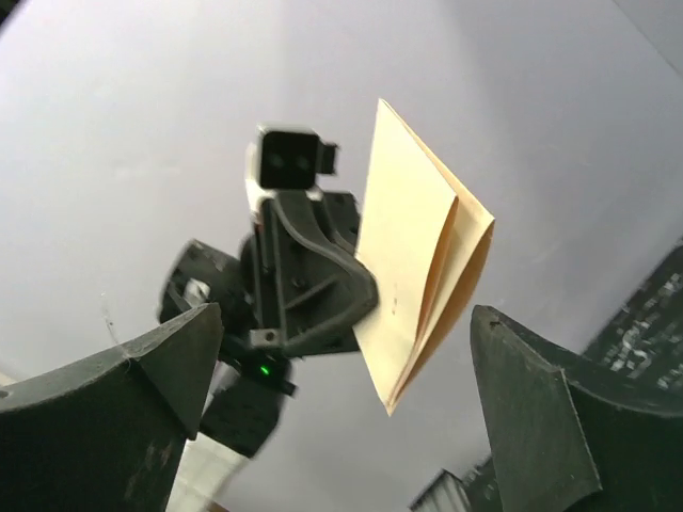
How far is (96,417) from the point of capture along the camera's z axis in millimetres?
82

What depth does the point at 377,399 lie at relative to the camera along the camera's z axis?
764 millimetres

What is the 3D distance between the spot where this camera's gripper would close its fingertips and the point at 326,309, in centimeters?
9.9

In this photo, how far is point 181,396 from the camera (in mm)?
118

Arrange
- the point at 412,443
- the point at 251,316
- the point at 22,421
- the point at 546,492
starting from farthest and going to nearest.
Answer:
the point at 412,443, the point at 251,316, the point at 546,492, the point at 22,421

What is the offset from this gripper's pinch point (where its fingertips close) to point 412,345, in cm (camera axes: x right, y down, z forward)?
(2.7, 1.5, 2.5)

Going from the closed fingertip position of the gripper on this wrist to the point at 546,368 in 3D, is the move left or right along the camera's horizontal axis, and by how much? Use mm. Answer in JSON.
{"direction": "right", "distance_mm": 39}

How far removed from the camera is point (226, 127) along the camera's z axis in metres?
0.68

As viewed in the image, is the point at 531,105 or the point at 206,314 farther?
the point at 531,105

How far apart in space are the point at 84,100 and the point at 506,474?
73.7cm

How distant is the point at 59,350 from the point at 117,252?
0.18 meters

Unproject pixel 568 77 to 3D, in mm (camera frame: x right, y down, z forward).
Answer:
(348, -274, 689)

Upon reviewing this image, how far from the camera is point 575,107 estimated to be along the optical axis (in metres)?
0.70

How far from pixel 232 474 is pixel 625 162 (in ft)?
2.37

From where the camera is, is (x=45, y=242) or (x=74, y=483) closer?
(x=74, y=483)

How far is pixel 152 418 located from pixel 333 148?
0.25m

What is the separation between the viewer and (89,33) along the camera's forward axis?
25.64 inches

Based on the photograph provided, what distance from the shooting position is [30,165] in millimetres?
679

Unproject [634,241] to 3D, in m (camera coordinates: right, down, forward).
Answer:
(0.488, -0.024, 0.740)

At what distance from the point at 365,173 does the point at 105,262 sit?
1.351 ft

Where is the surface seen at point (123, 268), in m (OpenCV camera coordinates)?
(-0.326, 0.019, 0.710)

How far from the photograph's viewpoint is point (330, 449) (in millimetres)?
776

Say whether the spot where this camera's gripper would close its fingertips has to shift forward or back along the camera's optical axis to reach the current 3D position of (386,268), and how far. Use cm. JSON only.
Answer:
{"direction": "forward", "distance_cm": 4.5}

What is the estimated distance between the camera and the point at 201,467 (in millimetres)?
387

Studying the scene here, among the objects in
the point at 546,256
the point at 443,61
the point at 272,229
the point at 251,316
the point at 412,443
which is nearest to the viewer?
the point at 272,229

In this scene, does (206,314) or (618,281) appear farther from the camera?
(618,281)

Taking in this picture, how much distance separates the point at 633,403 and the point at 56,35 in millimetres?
796
